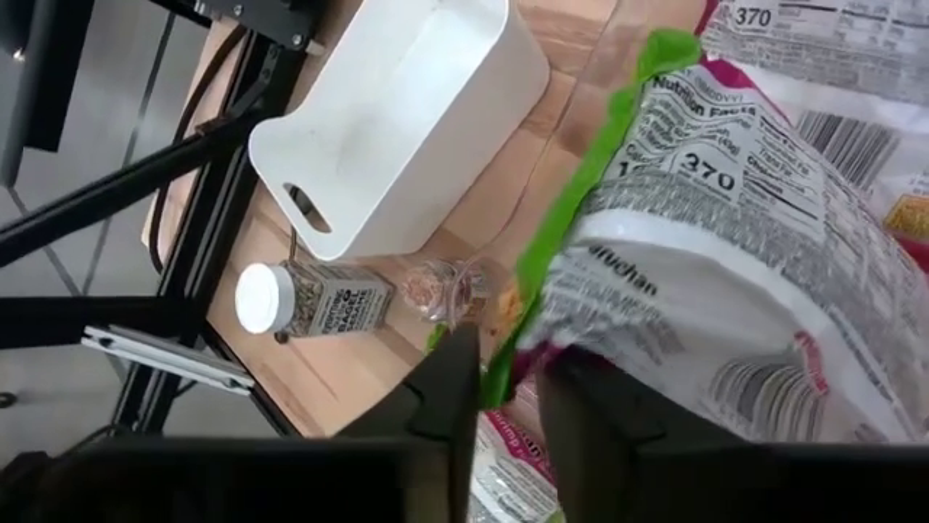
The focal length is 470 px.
Straight-line distance, gripper fingertips to the spice shaker at x=301, y=298? Report lengths in centimetres. Leave out the unit.
22.4
How far is the white tray at x=430, y=84 beyond where the jaws currently end, along the gripper axis? Report lengths in centimetres. Leave out the unit.
29.1
Is 7.1 cm more than the distance from the fingertips to the packet at x=831, y=53?
No.
does the tool need to go right to center on the white tray at x=430, y=84
No.
